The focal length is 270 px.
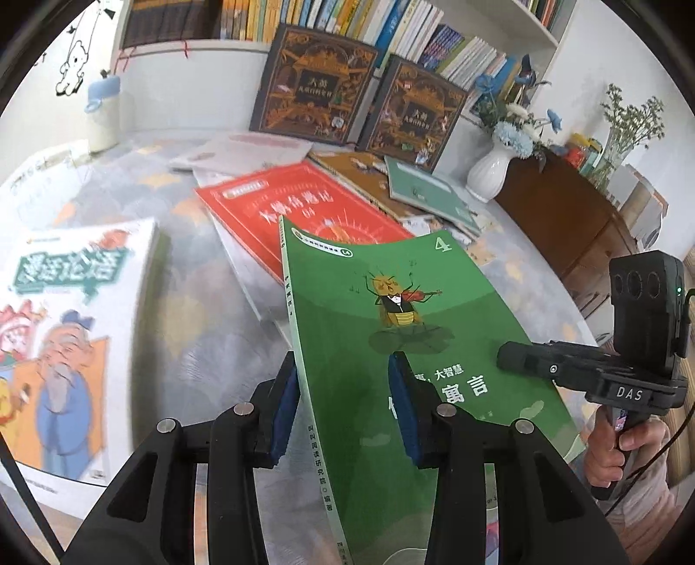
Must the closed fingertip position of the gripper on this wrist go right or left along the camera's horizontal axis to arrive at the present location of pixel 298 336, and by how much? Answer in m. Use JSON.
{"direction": "left", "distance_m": 0.021}

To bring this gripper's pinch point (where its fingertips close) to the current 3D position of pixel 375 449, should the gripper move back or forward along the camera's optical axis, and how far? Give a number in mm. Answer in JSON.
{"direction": "back", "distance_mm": 31}

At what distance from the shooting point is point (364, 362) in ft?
0.440

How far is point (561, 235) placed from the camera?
0.487m

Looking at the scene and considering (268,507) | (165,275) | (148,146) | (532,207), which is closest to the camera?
(268,507)

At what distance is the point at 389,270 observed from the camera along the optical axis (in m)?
0.200

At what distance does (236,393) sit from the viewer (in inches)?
5.56

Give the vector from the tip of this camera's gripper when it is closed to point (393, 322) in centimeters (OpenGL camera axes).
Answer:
(3.1, 1.4, -3.5)

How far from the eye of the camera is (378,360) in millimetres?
138

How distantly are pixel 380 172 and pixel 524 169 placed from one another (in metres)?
0.477

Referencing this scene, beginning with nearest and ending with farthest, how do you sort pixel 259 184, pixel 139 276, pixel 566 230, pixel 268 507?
pixel 268 507
pixel 139 276
pixel 259 184
pixel 566 230

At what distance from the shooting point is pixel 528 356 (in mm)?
133

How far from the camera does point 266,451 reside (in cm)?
6.3

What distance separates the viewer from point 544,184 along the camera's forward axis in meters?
0.514

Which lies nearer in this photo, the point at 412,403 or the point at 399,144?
the point at 412,403

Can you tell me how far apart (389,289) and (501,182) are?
56.9cm

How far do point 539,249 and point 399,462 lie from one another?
0.683 metres

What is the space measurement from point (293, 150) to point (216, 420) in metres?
0.412

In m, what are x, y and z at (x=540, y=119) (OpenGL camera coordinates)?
(0.513, 0.448, -0.450)

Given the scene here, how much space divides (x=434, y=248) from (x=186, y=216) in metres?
0.236

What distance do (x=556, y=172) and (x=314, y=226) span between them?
2.158 ft

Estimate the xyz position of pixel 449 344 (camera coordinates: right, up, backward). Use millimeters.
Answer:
(65, -34, -156)

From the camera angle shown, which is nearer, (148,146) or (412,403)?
(412,403)

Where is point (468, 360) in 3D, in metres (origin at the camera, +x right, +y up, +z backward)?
(0.075, -0.043, -0.147)

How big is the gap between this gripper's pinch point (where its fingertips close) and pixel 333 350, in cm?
0.7

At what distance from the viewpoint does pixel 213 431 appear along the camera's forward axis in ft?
0.210

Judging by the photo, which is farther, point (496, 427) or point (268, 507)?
point (268, 507)
